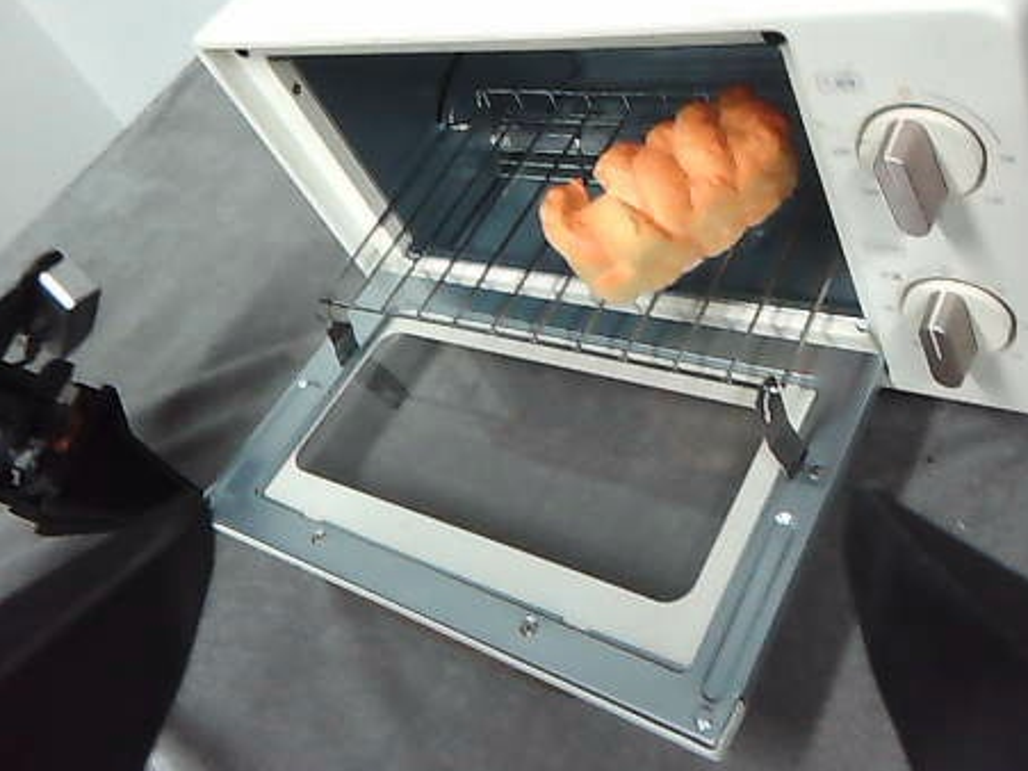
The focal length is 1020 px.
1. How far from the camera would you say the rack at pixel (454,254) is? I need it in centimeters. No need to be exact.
Approximately 55 centimeters.
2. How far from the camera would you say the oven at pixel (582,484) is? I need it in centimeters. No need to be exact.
Approximately 47 centimeters.
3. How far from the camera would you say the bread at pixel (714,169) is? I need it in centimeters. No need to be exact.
Approximately 40 centimeters.
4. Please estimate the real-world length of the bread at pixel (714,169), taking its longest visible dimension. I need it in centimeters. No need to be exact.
About 10 centimeters, I think.
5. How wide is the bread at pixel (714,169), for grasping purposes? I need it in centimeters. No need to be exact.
5 centimeters wide.
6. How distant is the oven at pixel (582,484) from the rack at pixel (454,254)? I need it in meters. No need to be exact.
About 0.15 meters, straight-line.
